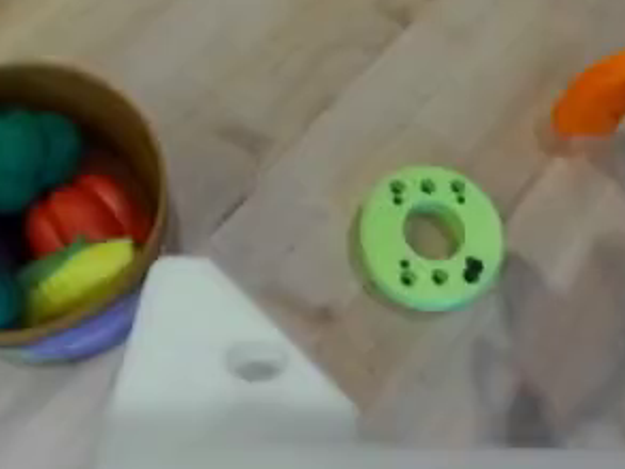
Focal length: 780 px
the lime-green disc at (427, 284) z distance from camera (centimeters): 45
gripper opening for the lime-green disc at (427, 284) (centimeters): 9
